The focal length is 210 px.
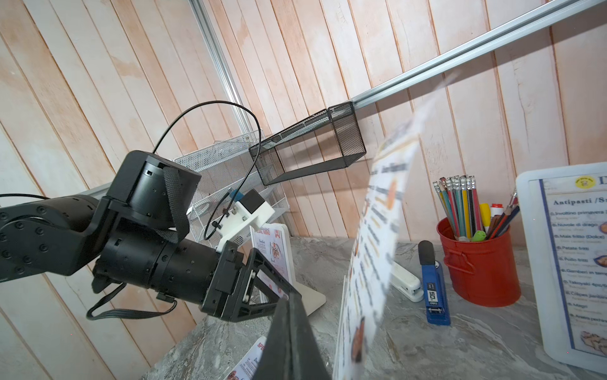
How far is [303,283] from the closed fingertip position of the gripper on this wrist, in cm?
56.1

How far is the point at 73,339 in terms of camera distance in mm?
493

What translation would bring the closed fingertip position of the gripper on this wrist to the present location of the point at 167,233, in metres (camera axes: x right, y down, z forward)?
(-0.131, -0.006, 0.128)

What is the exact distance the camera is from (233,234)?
0.858 feet

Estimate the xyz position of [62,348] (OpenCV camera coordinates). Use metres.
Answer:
(-0.519, 0.342, 0.480)

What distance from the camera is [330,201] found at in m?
0.766

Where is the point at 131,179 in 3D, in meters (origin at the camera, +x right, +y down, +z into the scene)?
(-0.157, -0.007, 0.209)

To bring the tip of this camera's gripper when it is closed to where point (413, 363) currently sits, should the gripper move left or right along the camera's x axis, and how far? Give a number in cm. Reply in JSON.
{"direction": "right", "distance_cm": 18.8}

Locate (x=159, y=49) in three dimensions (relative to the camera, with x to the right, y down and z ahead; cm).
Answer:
(-45.1, -44.1, 72.7)

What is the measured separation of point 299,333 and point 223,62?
3.176 feet

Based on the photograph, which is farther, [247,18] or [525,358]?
[247,18]

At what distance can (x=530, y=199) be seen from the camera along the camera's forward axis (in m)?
0.260

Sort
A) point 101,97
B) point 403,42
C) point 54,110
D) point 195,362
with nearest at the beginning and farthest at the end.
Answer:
point 403,42, point 195,362, point 54,110, point 101,97

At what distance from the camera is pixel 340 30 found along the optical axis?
1.812 ft

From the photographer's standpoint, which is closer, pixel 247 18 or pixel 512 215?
pixel 512 215

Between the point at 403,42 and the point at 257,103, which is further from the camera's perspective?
the point at 257,103

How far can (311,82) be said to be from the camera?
65.3 cm

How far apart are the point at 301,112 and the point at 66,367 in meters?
0.854

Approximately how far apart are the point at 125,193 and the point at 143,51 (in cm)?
71.8

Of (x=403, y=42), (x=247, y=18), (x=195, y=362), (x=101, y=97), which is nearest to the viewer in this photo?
(x=403, y=42)

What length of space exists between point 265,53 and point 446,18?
51.4 cm

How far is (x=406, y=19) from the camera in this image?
0.460 meters

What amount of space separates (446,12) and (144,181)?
58.9 cm

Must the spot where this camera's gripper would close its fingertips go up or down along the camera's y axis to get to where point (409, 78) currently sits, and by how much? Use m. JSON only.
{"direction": "up", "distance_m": 0.268}

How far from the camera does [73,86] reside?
57.3 centimetres

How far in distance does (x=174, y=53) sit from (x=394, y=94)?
74.7 cm

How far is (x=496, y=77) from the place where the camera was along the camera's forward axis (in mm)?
399
